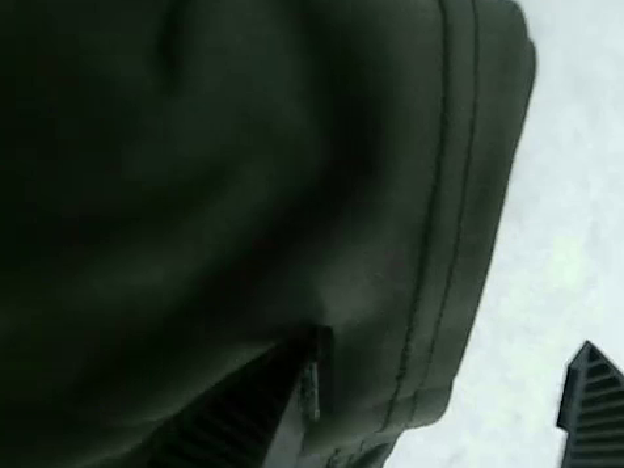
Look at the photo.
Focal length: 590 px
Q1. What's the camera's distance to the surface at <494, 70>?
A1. Close to 117 millimetres.

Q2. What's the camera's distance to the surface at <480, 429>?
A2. Close to 167 millimetres.

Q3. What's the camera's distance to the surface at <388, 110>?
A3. Close to 117 millimetres.

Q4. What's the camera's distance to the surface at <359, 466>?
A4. Close to 165 millimetres.

